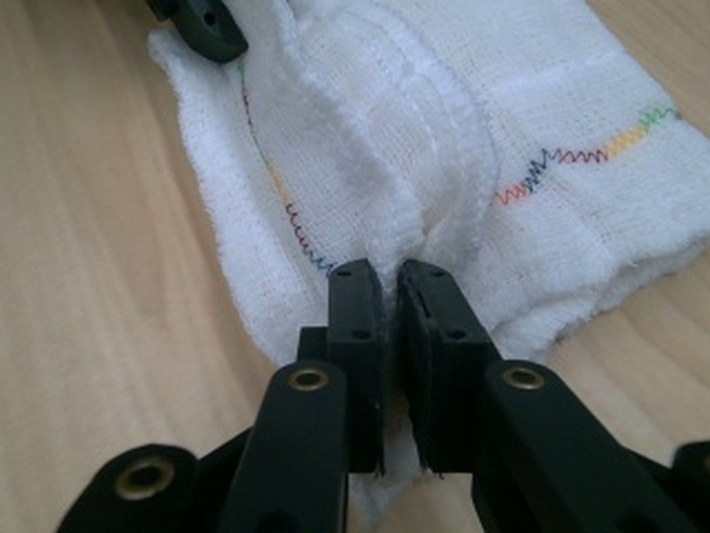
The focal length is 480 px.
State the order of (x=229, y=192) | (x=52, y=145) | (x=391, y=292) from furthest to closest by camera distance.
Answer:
(x=52, y=145) → (x=229, y=192) → (x=391, y=292)

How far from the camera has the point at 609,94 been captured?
0.13 metres

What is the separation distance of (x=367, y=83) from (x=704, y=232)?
0.08m

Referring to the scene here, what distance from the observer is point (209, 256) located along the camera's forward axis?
12.0 cm

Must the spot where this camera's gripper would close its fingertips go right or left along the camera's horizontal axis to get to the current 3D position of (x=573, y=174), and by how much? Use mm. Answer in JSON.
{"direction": "right", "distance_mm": 43}

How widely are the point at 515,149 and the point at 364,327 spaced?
0.07m

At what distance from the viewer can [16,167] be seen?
136 millimetres

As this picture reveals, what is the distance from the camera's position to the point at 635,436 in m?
0.11

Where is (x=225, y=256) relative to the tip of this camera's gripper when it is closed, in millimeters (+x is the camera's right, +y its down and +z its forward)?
(-38, -9, 1)

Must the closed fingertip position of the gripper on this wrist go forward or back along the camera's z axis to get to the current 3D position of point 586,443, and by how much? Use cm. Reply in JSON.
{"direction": "back", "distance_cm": 5.7}

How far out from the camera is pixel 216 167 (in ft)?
0.40

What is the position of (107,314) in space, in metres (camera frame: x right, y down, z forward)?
(-0.061, 0.012, 0.118)

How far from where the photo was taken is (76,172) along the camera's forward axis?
0.14m

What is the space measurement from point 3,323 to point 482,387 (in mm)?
113

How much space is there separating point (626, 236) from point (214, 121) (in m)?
0.11

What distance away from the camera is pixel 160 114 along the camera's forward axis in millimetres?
147

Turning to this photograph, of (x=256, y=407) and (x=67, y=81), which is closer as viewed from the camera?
(x=256, y=407)

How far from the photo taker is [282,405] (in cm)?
6.2

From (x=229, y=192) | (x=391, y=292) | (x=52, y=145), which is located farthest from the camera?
(x=52, y=145)

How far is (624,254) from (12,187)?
15.6 cm

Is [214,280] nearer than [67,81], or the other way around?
[214,280]

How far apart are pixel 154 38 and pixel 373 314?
4.84 inches

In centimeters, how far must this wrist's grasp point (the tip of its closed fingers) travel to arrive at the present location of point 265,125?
5.5

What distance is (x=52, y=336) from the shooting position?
4.50 inches

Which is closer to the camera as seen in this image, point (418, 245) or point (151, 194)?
point (418, 245)

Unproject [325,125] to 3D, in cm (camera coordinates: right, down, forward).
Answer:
(-0.7, -3.2, 11.0)

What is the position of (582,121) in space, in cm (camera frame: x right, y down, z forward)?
(5.8, -3.7, 12.3)
